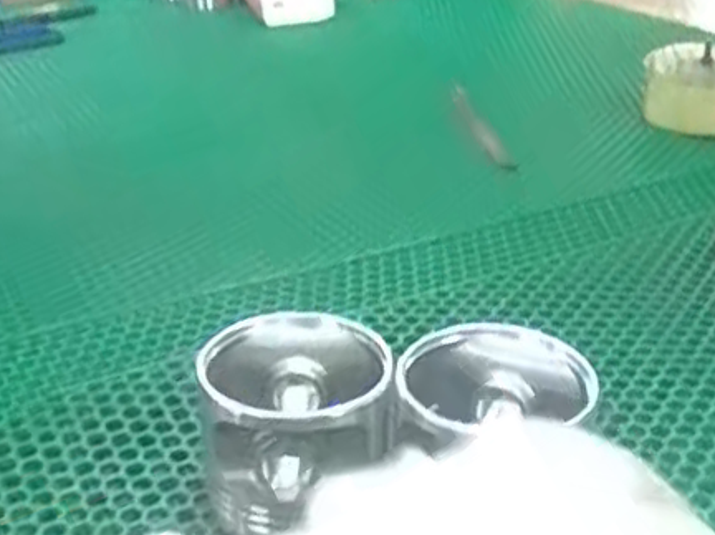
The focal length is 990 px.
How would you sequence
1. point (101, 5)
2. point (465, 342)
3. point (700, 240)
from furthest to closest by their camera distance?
1. point (101, 5)
2. point (700, 240)
3. point (465, 342)

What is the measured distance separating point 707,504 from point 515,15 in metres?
0.748

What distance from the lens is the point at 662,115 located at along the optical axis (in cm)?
80.8

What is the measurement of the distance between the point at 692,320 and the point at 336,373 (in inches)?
8.95

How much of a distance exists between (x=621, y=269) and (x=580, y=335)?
87 mm

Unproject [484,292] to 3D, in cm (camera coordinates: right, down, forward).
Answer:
(7.4, 1.5, 58.2)

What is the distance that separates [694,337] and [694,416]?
0.074m

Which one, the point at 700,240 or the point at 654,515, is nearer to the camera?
the point at 654,515

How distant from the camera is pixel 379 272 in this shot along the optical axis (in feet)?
2.078

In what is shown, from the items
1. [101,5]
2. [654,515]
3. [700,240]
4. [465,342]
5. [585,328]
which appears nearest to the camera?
[654,515]

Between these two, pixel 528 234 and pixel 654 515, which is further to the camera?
pixel 528 234

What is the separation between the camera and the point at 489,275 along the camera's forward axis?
23.76 inches

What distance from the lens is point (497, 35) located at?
106.3 cm

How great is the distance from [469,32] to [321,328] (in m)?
0.729

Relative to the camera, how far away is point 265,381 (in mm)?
431

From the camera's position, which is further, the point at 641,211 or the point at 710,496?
the point at 641,211

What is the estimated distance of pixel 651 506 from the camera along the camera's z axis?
0.214 m

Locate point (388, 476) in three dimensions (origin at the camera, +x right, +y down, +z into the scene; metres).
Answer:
(0.007, 0.050, 0.237)

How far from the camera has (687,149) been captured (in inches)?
31.22

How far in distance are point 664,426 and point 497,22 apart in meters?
0.688

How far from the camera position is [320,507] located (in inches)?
9.11

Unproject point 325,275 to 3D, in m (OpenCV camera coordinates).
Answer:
(-0.020, 0.005, 0.618)

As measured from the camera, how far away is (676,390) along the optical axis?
49.3 cm
